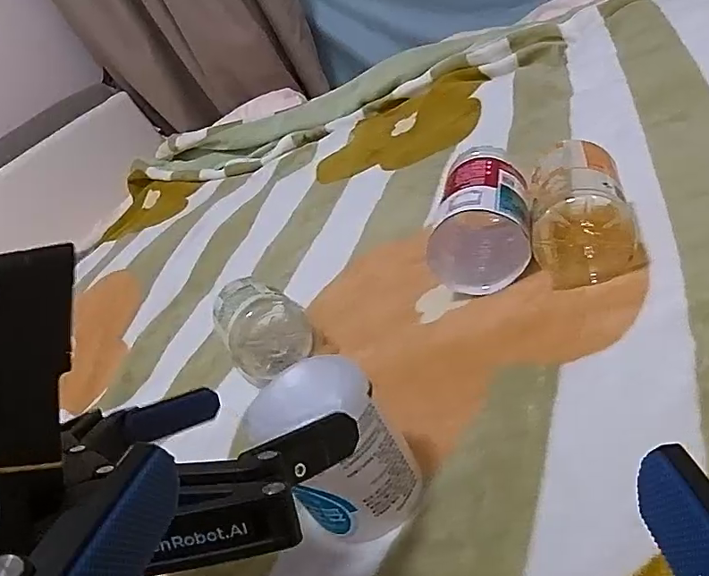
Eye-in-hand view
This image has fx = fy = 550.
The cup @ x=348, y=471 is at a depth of 21.8 centimetres.
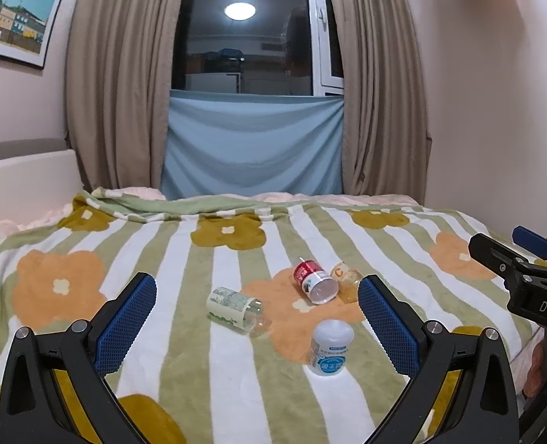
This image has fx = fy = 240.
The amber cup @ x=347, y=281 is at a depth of 48.7 centimetres.
